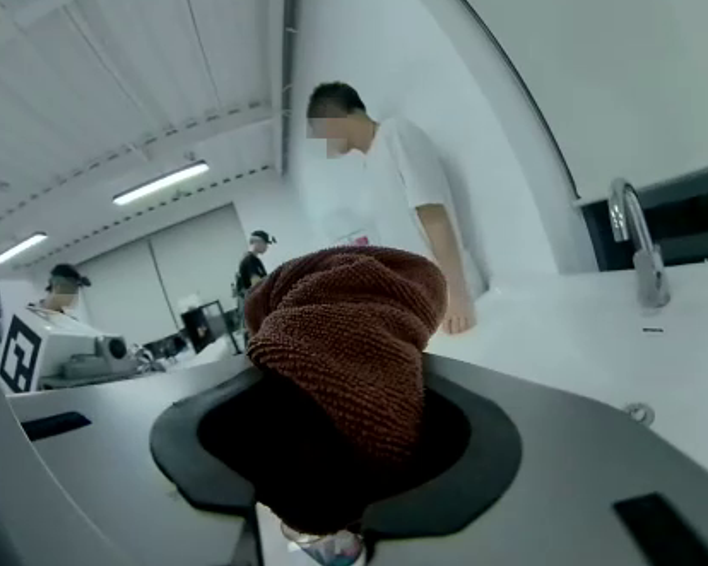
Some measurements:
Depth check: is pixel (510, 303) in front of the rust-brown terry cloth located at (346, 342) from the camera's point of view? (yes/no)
No.

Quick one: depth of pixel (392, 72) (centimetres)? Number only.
74.8

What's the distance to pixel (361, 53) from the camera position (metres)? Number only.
0.829

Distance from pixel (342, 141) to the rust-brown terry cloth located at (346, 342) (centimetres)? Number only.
88.0

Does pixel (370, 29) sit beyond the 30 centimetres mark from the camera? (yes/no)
Yes.

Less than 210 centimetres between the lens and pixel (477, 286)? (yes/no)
Yes.

